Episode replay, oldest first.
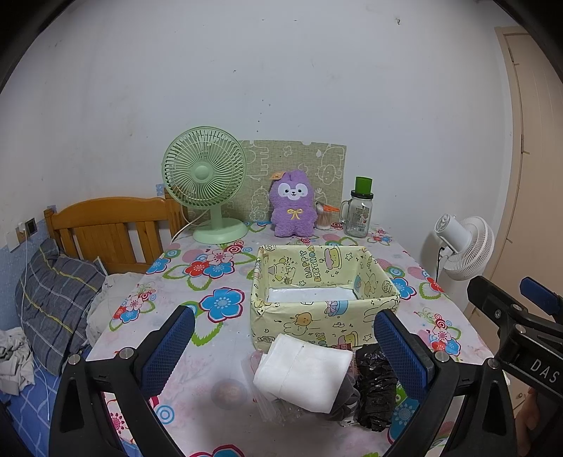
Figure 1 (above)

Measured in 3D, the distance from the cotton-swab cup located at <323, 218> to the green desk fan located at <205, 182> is 387 millimetres.
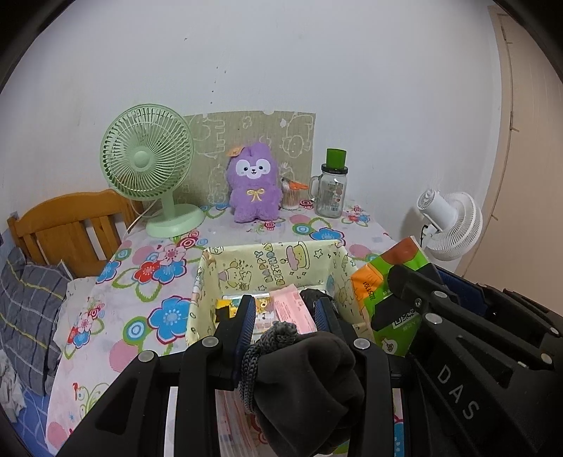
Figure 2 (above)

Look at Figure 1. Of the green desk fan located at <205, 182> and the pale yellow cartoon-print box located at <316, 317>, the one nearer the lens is the pale yellow cartoon-print box.
